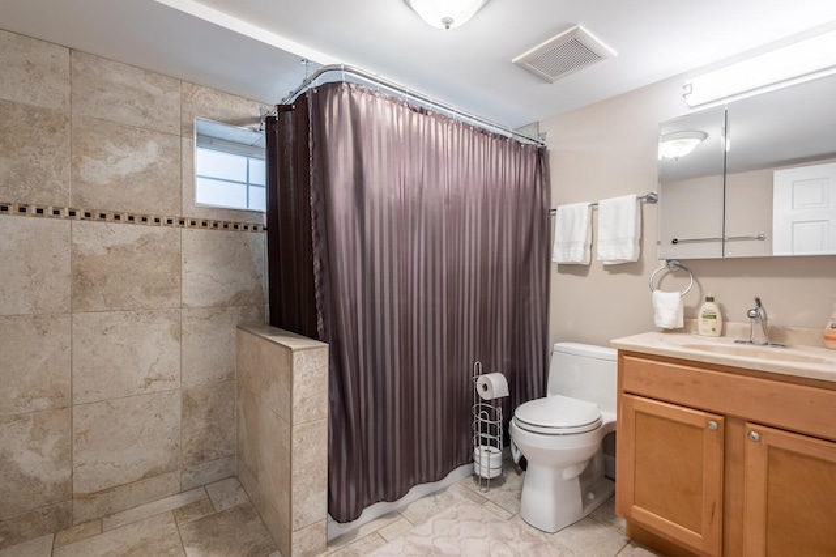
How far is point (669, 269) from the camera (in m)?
2.02
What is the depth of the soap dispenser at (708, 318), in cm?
185.9
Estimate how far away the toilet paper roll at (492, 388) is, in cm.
205.1
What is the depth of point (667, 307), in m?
1.94
